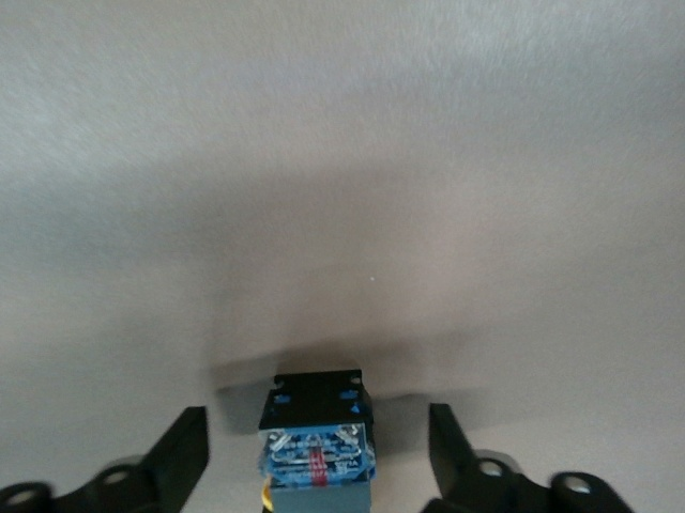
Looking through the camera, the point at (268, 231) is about 5.2 inches away.
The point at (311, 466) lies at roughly 5.2 inches from the camera.
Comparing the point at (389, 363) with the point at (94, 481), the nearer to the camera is the point at (94, 481).
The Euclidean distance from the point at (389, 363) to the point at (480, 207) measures 2.5 inches.
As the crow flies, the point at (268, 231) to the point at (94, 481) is 3.2 inches.
